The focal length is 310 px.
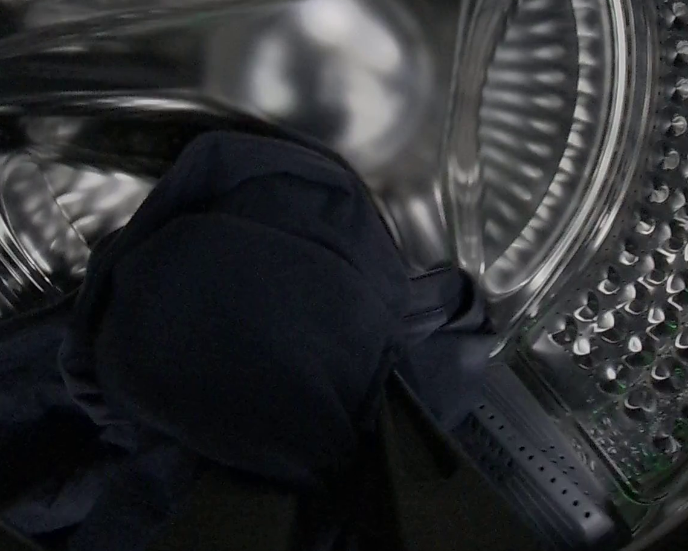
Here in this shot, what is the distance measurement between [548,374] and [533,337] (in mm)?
34

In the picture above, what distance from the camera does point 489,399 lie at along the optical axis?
21.2 cm

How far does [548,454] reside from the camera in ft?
0.55

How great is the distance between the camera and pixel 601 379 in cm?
20.2

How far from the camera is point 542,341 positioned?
0.816ft

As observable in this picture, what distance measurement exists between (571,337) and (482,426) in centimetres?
11.2

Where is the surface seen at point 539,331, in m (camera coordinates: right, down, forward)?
(0.167, 0.055, 0.252)

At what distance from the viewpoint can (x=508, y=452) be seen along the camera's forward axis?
0.18 meters

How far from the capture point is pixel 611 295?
21.0 centimetres

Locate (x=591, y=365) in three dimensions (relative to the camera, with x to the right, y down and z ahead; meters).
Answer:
(0.192, 0.080, 0.211)

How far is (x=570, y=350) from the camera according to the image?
0.23 metres

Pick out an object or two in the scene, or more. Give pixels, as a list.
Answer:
- clothes [240,317]

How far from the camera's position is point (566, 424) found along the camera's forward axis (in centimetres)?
20.0
